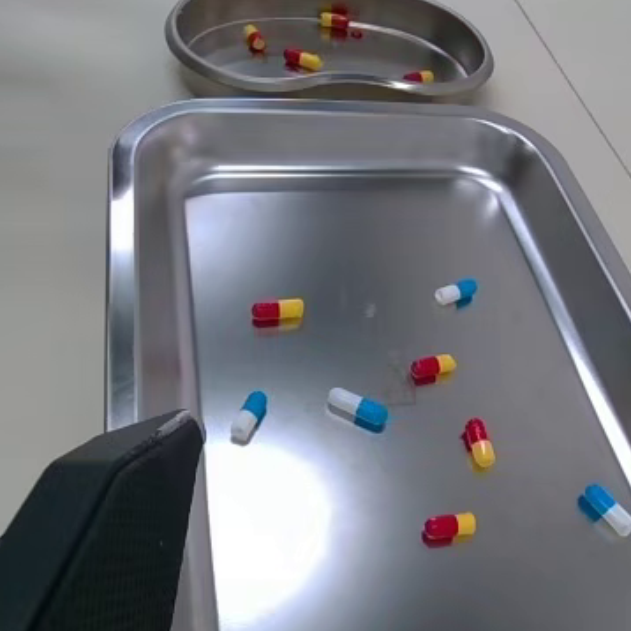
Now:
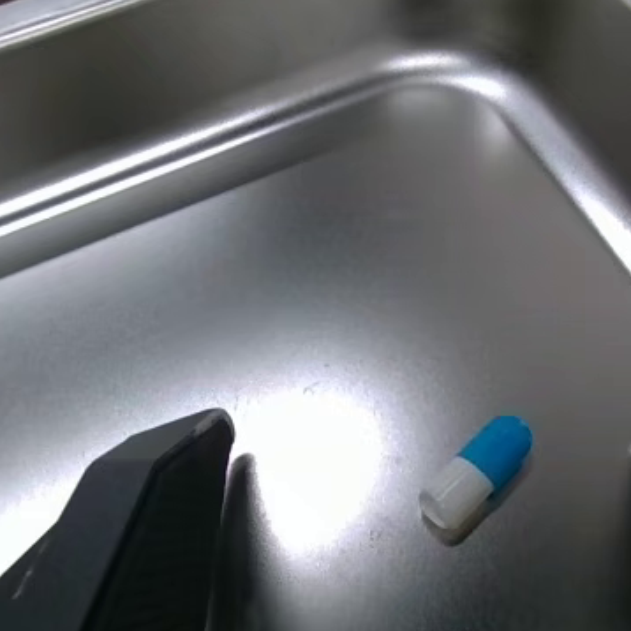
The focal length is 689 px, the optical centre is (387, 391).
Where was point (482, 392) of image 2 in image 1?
[461, 278]
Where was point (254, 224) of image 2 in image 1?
[393, 206]
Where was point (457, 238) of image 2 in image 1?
[467, 233]
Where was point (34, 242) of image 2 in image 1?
[308, 186]
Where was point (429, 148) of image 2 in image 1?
[465, 202]
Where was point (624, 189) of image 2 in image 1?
[531, 233]
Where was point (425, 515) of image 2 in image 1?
[432, 304]
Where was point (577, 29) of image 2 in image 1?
[530, 175]
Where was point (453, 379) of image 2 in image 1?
[453, 272]
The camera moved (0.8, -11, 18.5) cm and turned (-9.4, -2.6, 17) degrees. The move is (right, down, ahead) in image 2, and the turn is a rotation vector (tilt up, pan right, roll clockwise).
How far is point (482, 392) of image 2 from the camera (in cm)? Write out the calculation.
Same point in image 1: (461, 278)
Lens distortion: small
Corrected for the turn = (461, 278) rotated by (9.4, 2.6, -17) degrees = (441, 136)
Disparity in y = 136 - 392 = -256 px
Pixels from centre = 136 - 391 = -255 px
Depth = (focal length * move down - pixels from centre * move ahead) / disparity = (689 * (-11) - (-255) * 18.5) / (-256) = (-7579 - (-4717.5)) / (-256) = -2861.5 / (-256) = 11.2 cm
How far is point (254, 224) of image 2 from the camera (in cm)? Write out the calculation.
Same point in image 1: (393, 206)
Lens distortion: small
Corrected for the turn = (393, 206) rotated by (9.4, 2.6, -17) degrees = (350, 82)
Disparity in y = 82 - 224 = -142 px
Pixels from centre = 82 - 391 = -309 px
Depth = (focal length * move down - pixels from centre * move ahead) / disparity = (689 * (-11) - (-309) * 18.5) / (-142) = (-7579 - (-5716.5)) / (-142) = -1862.5 / (-142) = 13.1 cm
